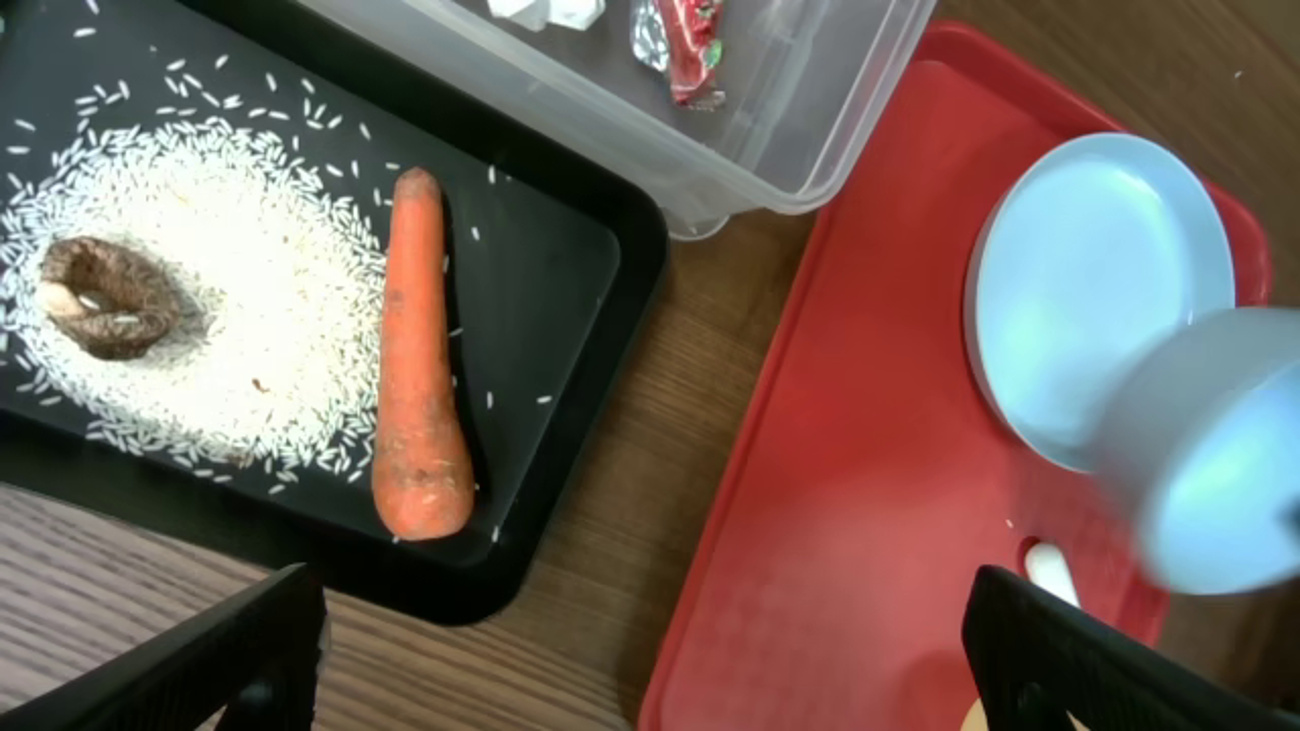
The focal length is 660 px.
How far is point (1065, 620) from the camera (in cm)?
7.5
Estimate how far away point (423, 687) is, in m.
0.288
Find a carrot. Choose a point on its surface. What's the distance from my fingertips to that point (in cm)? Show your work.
Where the fingertips would meet: at (645, 600), depth ~ 9.5 cm
Carrot: at (421, 486), depth ~ 24.5 cm
Forward = object depth - fingertip depth = 24.5 - 9.5 = 15.0 cm
Right of the fingertips ~ -8.5 cm
Down from the fingertips ~ 1.1 cm
Distance = sqrt(forward**2 + right**2 + down**2) = sqrt(15.0**2 + (-8.5)**2 + 1.1**2) = 17.3 cm
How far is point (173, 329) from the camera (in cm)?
25.0
